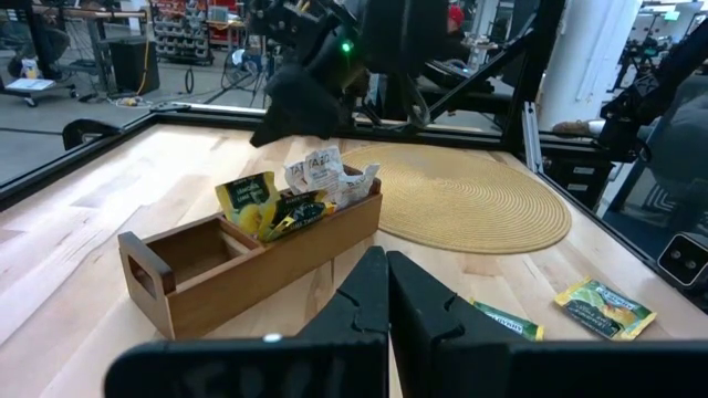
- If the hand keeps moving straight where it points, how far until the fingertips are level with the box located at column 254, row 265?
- 13.8 centimeters
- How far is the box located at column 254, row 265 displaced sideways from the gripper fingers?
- Left 8.7 centimeters
